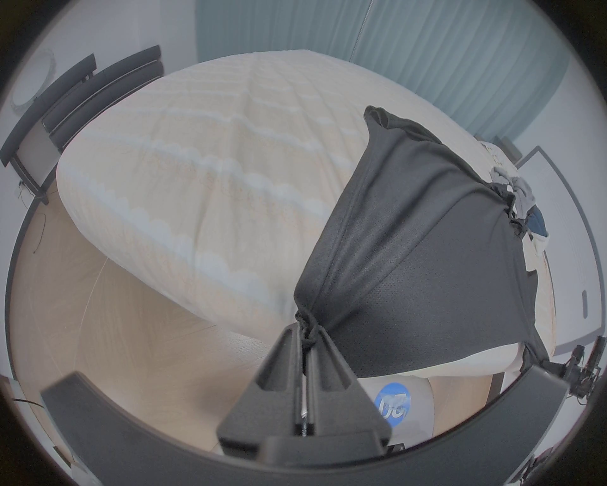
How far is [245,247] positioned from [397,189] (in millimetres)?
155

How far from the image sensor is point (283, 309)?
0.099m

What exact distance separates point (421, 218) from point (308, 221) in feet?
0.381

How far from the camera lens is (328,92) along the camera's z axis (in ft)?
0.839

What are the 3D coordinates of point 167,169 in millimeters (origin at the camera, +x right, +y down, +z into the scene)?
(-122, -66, 114)

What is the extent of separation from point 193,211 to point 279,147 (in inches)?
4.01

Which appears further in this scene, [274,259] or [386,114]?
[386,114]

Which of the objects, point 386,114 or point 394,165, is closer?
point 394,165

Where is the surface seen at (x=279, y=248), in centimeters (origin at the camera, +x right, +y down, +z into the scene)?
(-1.6, 0.4, 10.8)

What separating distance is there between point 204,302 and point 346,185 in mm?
149

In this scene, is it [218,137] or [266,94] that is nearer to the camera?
[218,137]

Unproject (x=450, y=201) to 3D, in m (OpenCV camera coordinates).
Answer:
(0.186, -0.052, 0.160)

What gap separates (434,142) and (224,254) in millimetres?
398

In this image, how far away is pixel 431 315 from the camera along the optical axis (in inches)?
4.64

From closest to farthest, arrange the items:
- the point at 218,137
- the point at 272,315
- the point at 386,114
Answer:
the point at 272,315 < the point at 218,137 < the point at 386,114

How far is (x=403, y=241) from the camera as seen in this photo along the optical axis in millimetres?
128

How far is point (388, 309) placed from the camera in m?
0.114

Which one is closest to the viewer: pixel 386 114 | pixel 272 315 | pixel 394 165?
pixel 272 315

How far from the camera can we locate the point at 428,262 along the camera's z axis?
0.133 metres

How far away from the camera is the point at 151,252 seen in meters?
0.094

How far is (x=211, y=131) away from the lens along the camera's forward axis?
14.4cm

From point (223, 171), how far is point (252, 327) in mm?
125

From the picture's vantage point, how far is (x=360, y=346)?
0.108m
